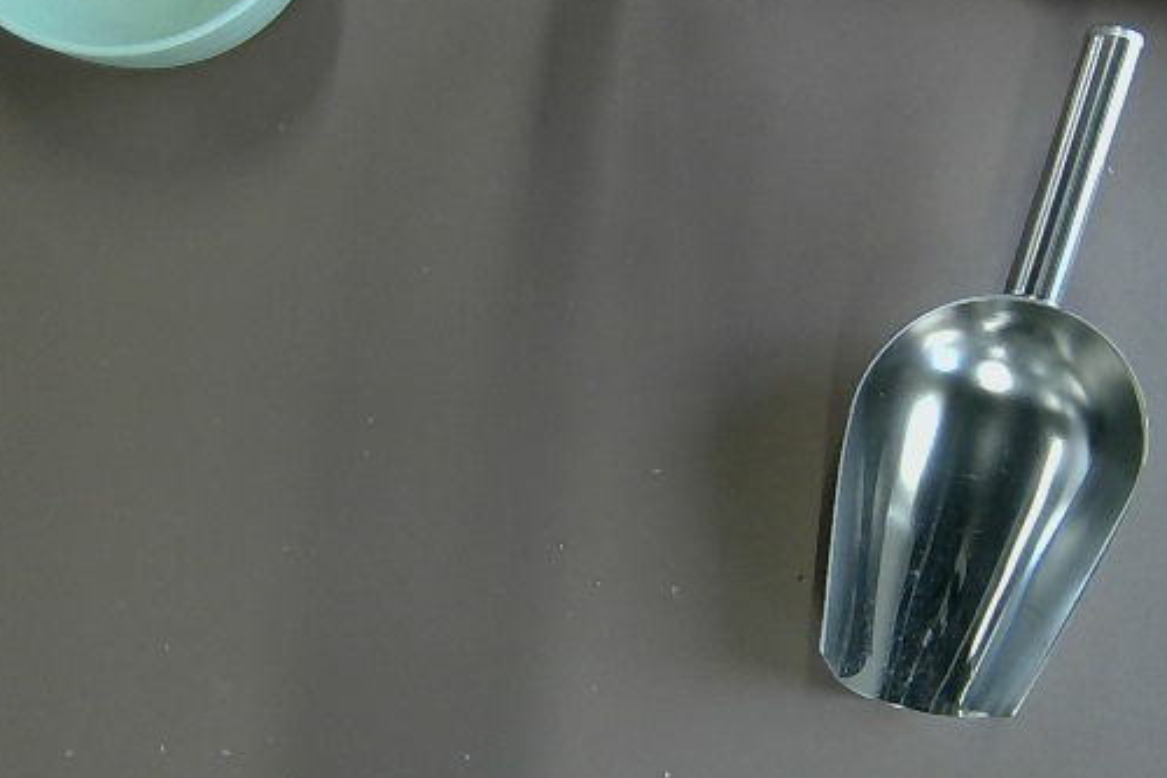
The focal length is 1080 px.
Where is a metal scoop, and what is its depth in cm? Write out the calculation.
Location: (993, 456)
Endpoints: (915, 321), (1144, 436)
Apparent size = √((1144 − 915)² + (436 − 321)²) = 256 px
Actual size ≈ 8.3 cm
Depth = focal length × actual size / apparent size = 1080 × 8.3 / 256 = 35.0 cm
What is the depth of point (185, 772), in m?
0.38
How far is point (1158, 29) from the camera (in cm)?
41.1
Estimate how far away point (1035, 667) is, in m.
0.36
